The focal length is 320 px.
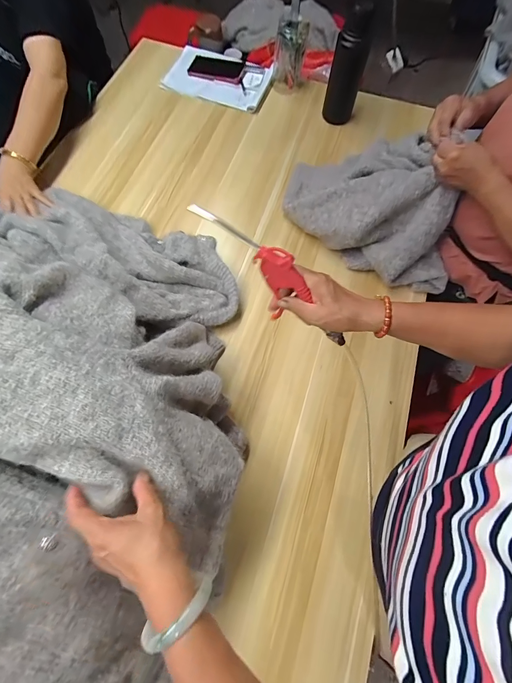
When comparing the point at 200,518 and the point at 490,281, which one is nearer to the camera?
the point at 200,518

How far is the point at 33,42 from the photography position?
2.227ft

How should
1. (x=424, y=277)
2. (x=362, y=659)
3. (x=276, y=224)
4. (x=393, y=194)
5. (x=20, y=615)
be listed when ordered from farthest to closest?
(x=276, y=224) → (x=424, y=277) → (x=393, y=194) → (x=362, y=659) → (x=20, y=615)

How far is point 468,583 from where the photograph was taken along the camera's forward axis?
0.669 feet

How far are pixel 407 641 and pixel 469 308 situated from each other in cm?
33.9

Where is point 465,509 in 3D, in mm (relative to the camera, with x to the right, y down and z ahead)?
(149, 120, 231)

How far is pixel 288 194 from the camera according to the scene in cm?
78.5

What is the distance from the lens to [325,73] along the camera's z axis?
1.028 metres

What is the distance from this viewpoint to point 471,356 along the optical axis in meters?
0.395

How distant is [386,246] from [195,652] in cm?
70.4

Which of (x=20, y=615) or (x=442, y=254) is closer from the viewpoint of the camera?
(x=20, y=615)

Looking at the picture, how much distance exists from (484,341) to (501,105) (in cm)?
54.7

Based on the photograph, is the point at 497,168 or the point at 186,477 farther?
the point at 497,168

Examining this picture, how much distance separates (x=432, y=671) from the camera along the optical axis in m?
0.204

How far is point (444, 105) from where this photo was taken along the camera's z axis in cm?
60.6

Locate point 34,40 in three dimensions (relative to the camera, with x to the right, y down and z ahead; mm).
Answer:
(-464, -630, 679)

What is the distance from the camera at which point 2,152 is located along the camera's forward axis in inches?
27.03

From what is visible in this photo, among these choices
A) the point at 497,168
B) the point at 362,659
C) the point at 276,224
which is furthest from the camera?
the point at 276,224

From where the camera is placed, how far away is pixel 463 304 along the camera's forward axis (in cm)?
40.0

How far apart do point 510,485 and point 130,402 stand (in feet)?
1.165

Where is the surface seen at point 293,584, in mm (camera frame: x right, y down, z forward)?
(65, 420, 561)

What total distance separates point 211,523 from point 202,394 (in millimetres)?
172

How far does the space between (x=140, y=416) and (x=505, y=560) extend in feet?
1.116
